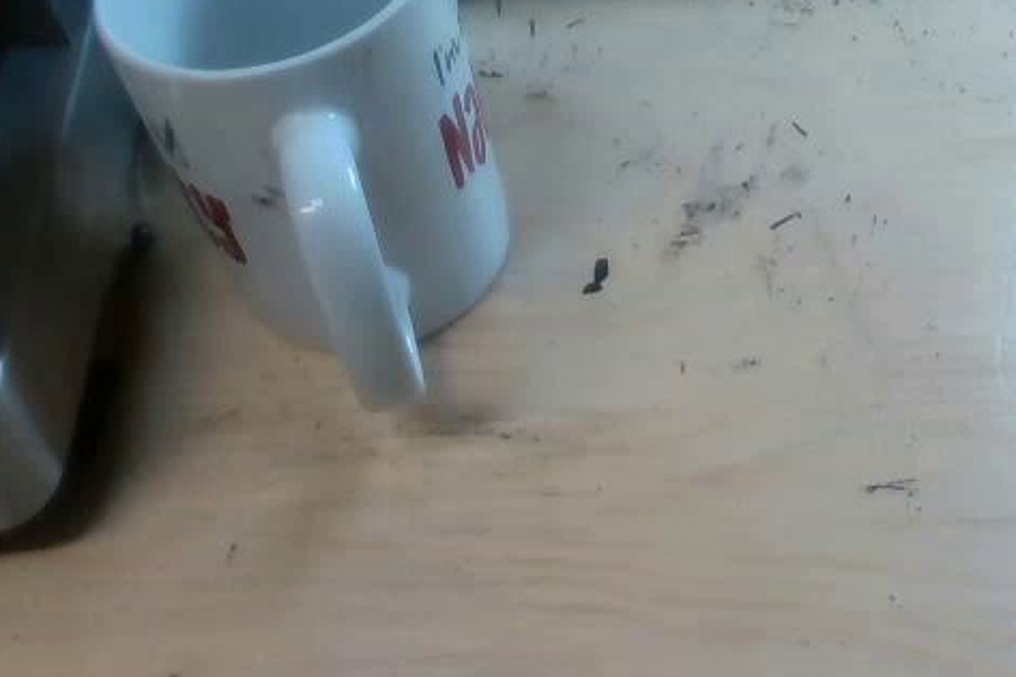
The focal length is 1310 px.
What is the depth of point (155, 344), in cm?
37.5
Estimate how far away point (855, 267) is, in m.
0.361
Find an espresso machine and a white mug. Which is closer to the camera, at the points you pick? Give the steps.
Espresso machine: at (24, 134), depth ≈ 34.2 cm
White mug: at (301, 87), depth ≈ 28.1 cm
Compare the depths: 28.1 < 34.2
Closer to the camera: white mug
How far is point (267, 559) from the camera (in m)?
0.330
